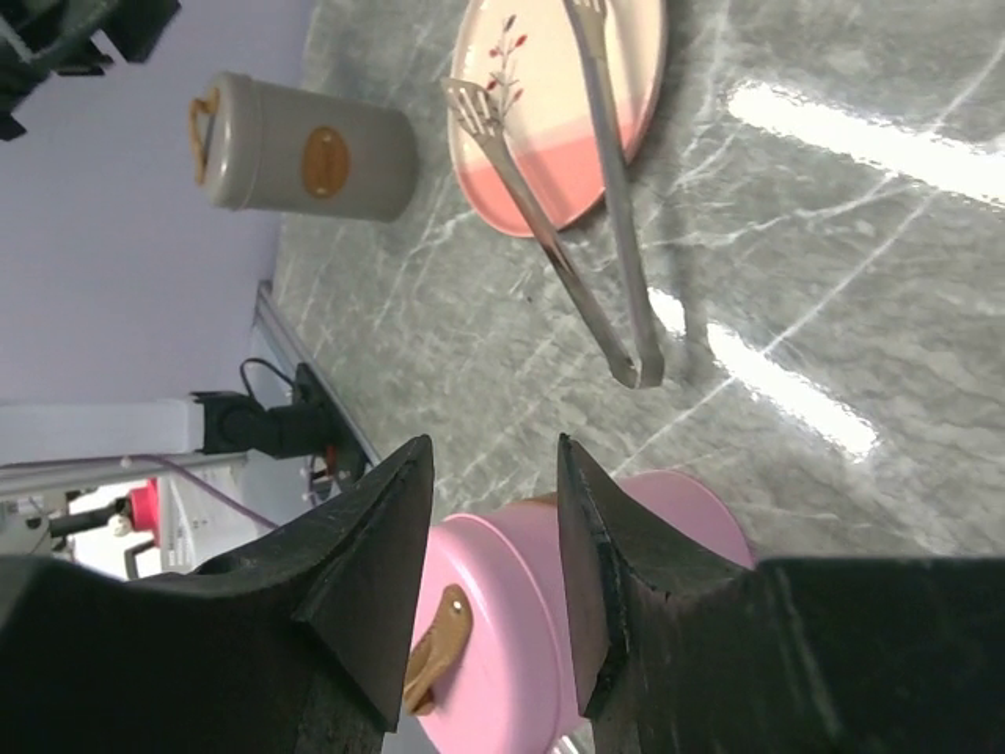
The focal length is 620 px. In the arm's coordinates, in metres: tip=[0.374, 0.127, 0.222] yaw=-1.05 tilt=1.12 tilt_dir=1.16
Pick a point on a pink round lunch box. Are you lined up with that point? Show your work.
Pink round lunch box: at (504, 698)
Going straight down, the gripper lands at: (862, 394)
Error right in the image: about -0.056 m
Error up in the image: about -0.107 m
Image right, in the arm's axes = (cos(yaw), sin(yaw)) = (cos(-1.05), sin(-1.05)) = (0.498, -0.867)
Image up, in the arm's axes = (-sin(yaw), cos(yaw)) = (0.867, 0.498)
Move = error right * image right + error up * image up = -0.056 * (0.498, -0.867) + (-0.107) * (0.867, 0.498) = (-0.121, -0.005) m
Goal = tip + move = (0.374, 0.127) + (-0.121, -0.005) = (0.253, 0.122) m
Distance to move = sqrt((-0.121)^2 + (-0.005)^2) = 0.121 m
Lined up (within 0.02 m)? 0.121 >= 0.02, so no
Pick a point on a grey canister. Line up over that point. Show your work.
Grey canister: at (274, 148)
Going straight down, the gripper lands at: (862, 394)
Error right in the image: about -0.381 m
Error up in the image: about 0.171 m
Image right, in the arm's axes = (cos(yaw), sin(yaw)) = (cos(-1.05), sin(-1.05)) = (0.498, -0.867)
Image up, in the arm's axes = (-sin(yaw), cos(yaw)) = (0.867, 0.498)
Move = error right * image right + error up * image up = -0.381 * (0.498, -0.867) + 0.171 * (0.867, 0.498) = (-0.041, 0.415) m
Goal = tip + move = (0.374, 0.127) + (-0.041, 0.415) = (0.333, 0.542) m
Distance to move = sqrt((-0.041)^2 + 0.415^2) = 0.417 m
Lined up already (within 0.02 m)? 0.417 >= 0.02, so no
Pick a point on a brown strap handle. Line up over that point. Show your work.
Brown strap handle: at (442, 644)
Going straight down, the gripper lands at: (862, 394)
Error right in the image: about -0.092 m
Error up in the image: about -0.100 m
Image right, in the arm's axes = (cos(yaw), sin(yaw)) = (cos(-1.05), sin(-1.05)) = (0.498, -0.867)
Image up, in the arm's axes = (-sin(yaw), cos(yaw)) = (0.867, 0.498)
Move = error right * image right + error up * image up = -0.092 * (0.498, -0.867) + (-0.100) * (0.867, 0.498) = (-0.133, 0.030) m
Goal = tip + move = (0.374, 0.127) + (-0.133, 0.030) = (0.241, 0.157) m
Distance to move = sqrt((-0.133)^2 + 0.030^2) = 0.136 m
Lined up already (within 0.02 m)? 0.136 >= 0.02, so no
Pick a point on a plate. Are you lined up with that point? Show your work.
Plate: at (514, 47)
Going straight down, the gripper lands at: (862, 394)
Error right in the image: about -0.235 m
Error up in the image: about 0.230 m
Image right, in the arm's axes = (cos(yaw), sin(yaw)) = (cos(-1.05), sin(-1.05)) = (0.498, -0.867)
Image up, in the arm's axes = (-sin(yaw), cos(yaw)) = (0.867, 0.498)
Move = error right * image right + error up * image up = -0.235 * (0.498, -0.867) + 0.230 * (0.867, 0.498) = (0.082, 0.318) m
Goal = tip + move = (0.374, 0.127) + (0.082, 0.318) = (0.456, 0.445) m
Distance to move = sqrt(0.082^2 + 0.318^2) = 0.328 m
Lined up (within 0.02 m)? 0.328 >= 0.02, so no
